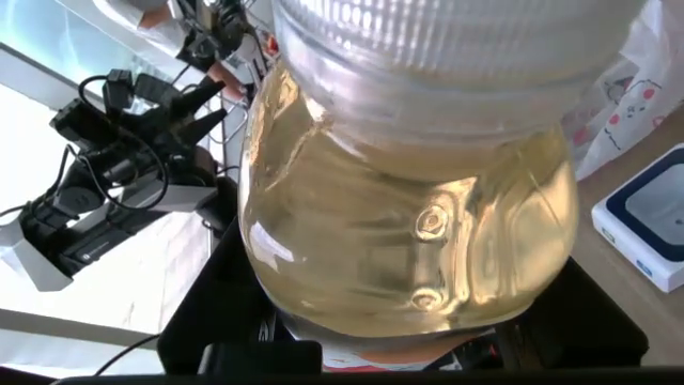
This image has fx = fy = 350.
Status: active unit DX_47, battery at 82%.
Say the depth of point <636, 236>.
33.9 centimeters
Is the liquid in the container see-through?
Yes, it is.
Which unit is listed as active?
DX_47
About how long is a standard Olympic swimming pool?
A standard Olympic swimming pool is 50 metres long.
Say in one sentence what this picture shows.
A clear container of pale yellow liquid with a ridged lid is seen up close, with black robotic equipment in the background.
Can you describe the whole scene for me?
A clear container holding a pale yellow liquid fills the middle of the view, with black gripper parts below it. On the left is a black and grey robotic arm with cables in front of a bright area, and part of a person is visible near the top. On the right, a white plastic bag and a white device with a dark-framed panel rest on a brownish surface.
